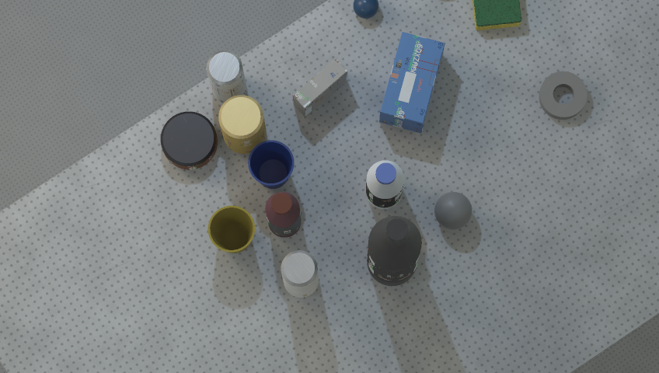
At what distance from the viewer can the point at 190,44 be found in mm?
4050

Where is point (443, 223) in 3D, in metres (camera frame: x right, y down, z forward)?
(0.170, 0.055, 3.037)

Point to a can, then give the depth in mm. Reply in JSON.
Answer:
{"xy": [189, 140], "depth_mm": 3067}

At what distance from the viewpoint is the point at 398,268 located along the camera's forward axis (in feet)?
9.438

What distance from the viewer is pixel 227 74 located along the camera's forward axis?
2983 millimetres

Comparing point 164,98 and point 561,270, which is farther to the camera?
point 164,98

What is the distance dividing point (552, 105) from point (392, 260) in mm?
410

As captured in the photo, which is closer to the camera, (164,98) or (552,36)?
(552,36)

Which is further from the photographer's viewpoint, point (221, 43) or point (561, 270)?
point (221, 43)

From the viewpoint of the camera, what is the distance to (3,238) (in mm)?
3077

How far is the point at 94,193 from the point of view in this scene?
308.9cm

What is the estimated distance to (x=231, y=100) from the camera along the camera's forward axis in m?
2.989

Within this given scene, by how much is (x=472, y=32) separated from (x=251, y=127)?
396mm

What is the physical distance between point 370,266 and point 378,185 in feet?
0.420

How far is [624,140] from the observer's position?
3098 millimetres

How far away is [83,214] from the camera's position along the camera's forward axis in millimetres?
3083

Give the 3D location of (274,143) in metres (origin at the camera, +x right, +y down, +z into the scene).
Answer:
(-0.081, -0.064, 3.019)

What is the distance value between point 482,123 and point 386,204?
0.204 meters
